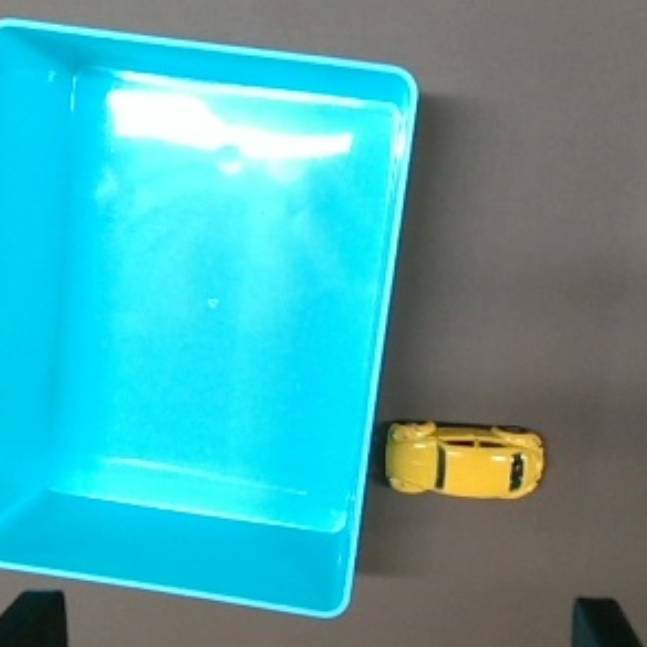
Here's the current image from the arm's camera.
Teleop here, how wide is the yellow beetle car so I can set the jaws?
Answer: roughly 46 millimeters
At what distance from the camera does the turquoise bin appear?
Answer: Approximately 578 millimeters.
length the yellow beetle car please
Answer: around 105 millimeters
